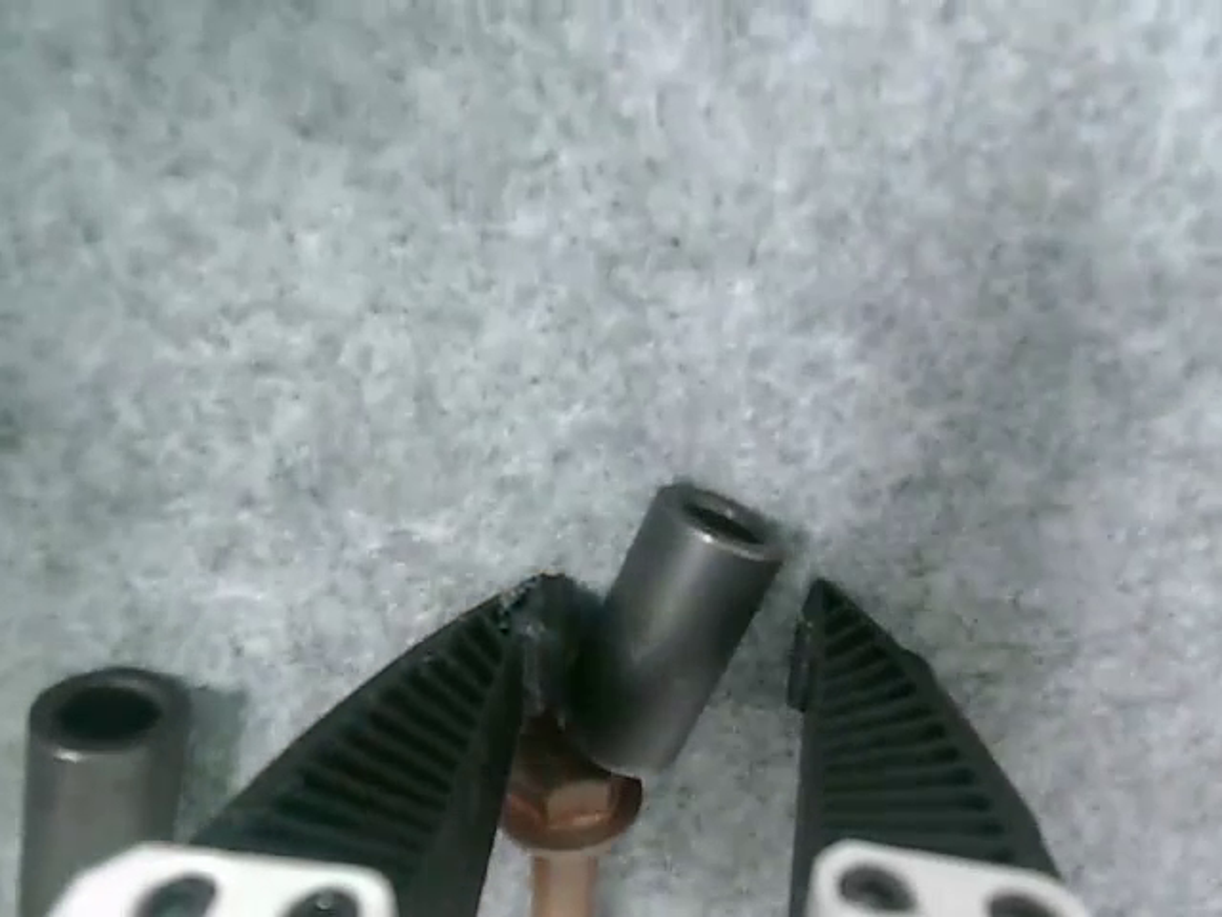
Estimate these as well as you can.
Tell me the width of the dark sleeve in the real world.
Approximately 1.7 centimetres.
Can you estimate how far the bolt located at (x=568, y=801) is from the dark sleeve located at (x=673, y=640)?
Approximately 2.6 centimetres.
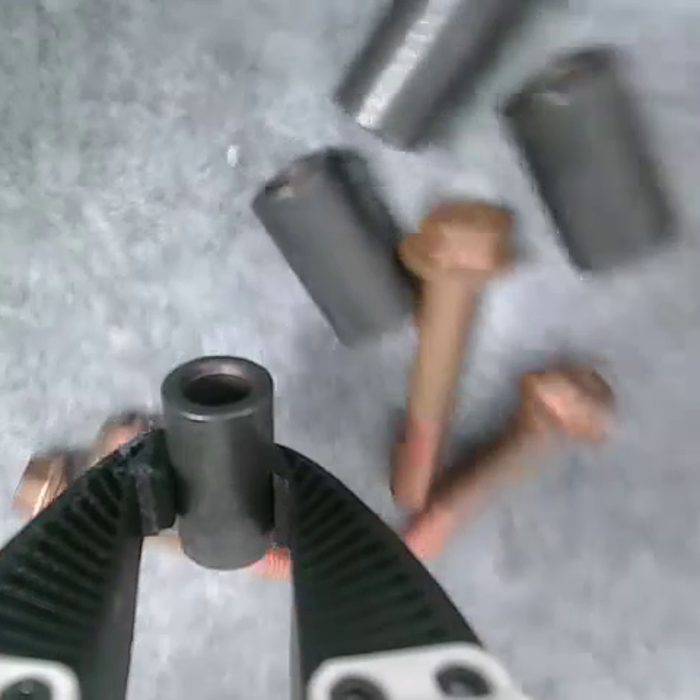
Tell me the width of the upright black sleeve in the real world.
Approximately 1.8 centimetres.
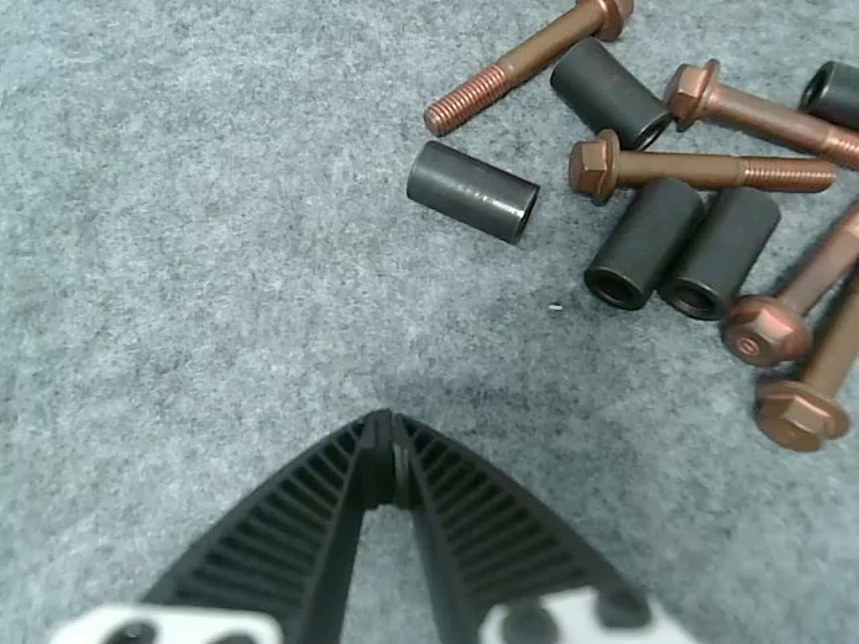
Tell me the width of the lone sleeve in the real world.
Approximately 1.7 centimetres.
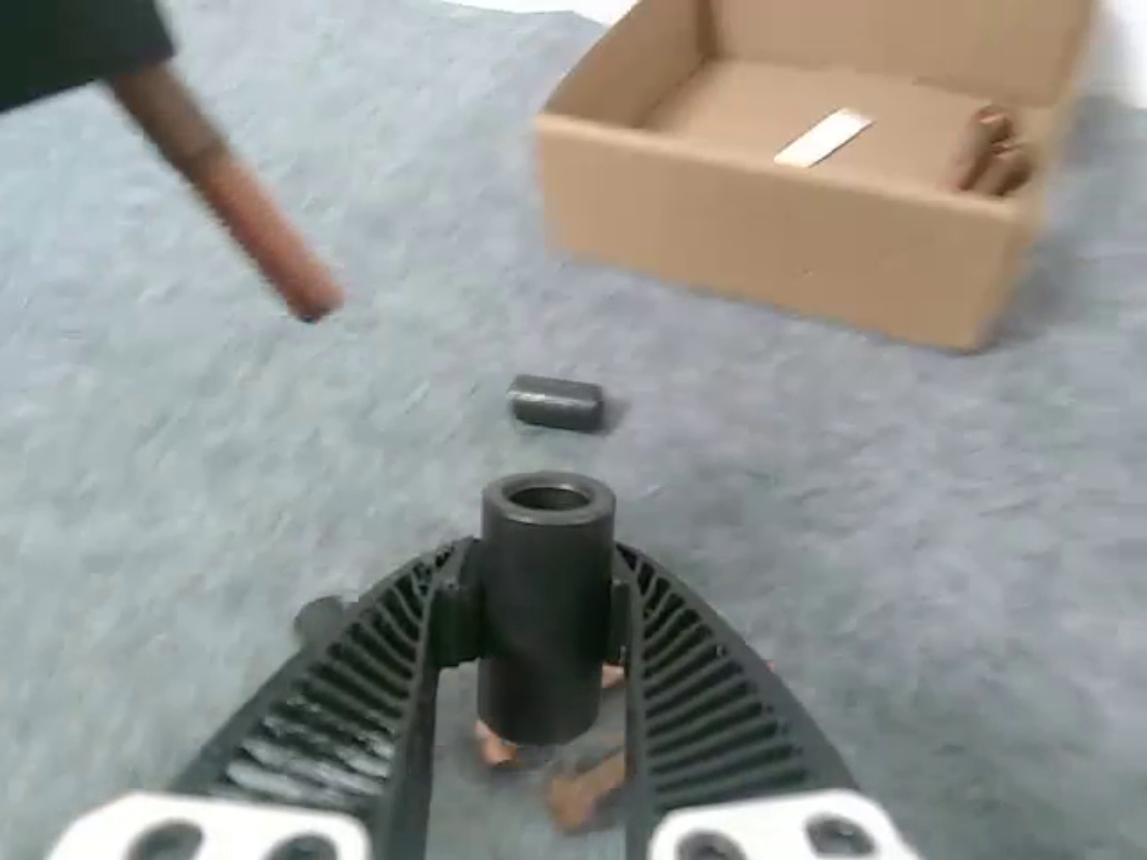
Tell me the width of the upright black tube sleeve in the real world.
Approximately 2.0 centimetres.
